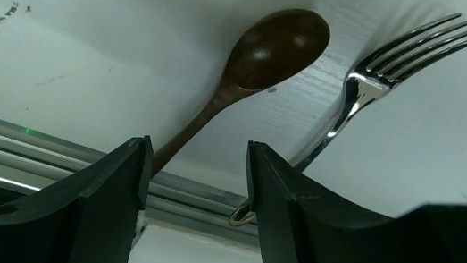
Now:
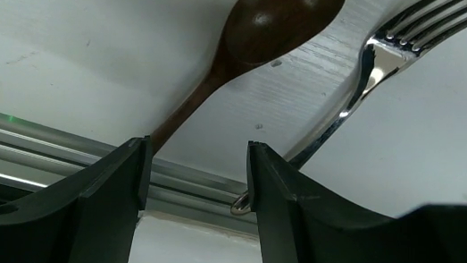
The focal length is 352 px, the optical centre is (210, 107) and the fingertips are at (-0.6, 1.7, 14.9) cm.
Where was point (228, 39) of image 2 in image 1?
[231, 70]
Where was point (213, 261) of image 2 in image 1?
out of view
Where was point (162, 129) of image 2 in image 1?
[168, 146]
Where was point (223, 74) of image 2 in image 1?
[226, 98]
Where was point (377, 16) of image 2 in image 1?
[357, 52]
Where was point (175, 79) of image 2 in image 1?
[182, 102]
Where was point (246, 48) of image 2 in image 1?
[246, 77]
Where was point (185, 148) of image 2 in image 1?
[188, 163]
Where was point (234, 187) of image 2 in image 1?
[232, 200]
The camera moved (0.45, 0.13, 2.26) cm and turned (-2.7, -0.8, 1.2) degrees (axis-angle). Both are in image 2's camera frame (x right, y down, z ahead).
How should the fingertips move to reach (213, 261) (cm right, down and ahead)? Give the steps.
In image 1: out of view, so can't triangulate
Depth by eye ≈ 26.7 cm
Right of the camera = (x - centre x) × depth / focal length = (213 - 210) × 26.7 / 352 = 0.2 cm
Down from the camera = (y - centre y) × depth / focal length = (261 - 107) × 26.7 / 352 = 11.7 cm
Offset = (right, down, depth) - fingertips = (0.2, 11.7, 26.7) - (-0.6, 1.7, 14.9) = (0.8, 10.0, 11.8) cm
Between the fingers? no
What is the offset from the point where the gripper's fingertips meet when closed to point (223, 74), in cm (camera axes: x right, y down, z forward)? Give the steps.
In image 1: (226, 98)
Lens distortion: small
Without the rotation = (226, 98) rotated by (2.7, 0.8, -1.2) degrees = (231, 81)
Disparity in x = 231 - 223 = 8 px, too small to triangulate
Depth by eye ≈ 14.7 cm
Right of the camera = (x - centre x) × depth / focal length = (223 - 210) × 14.7 / 352 = 0.5 cm
Down from the camera = (y - centre y) × depth / focal length = (74 - 107) × 14.7 / 352 = -1.4 cm
Offset = (right, down, depth) - fingertips = (0.5, -1.4, 14.7) - (-0.6, 1.7, 14.9) = (1.1, -3.1, -0.2) cm
Between the fingers? no
